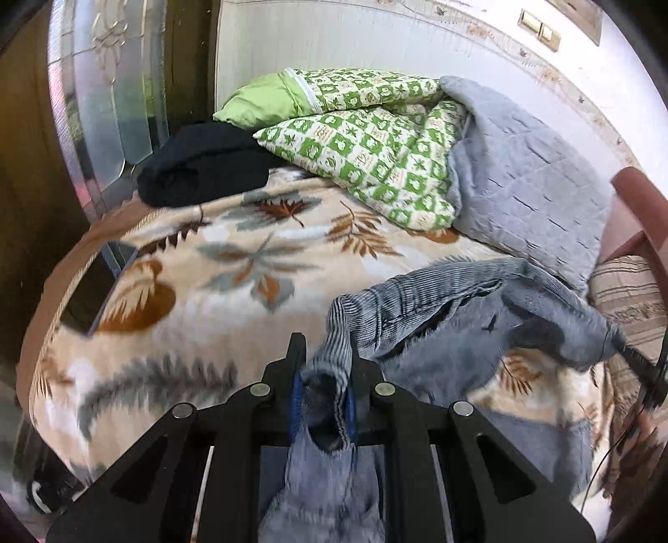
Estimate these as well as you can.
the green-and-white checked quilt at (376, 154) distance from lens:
42.8 centimeters.
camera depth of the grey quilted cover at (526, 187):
40.7 centimeters.
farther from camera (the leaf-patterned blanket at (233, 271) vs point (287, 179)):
Point (287, 179).
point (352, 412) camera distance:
7.0 centimeters.
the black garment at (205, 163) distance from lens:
39.5 centimeters.
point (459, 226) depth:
50.0 centimeters.
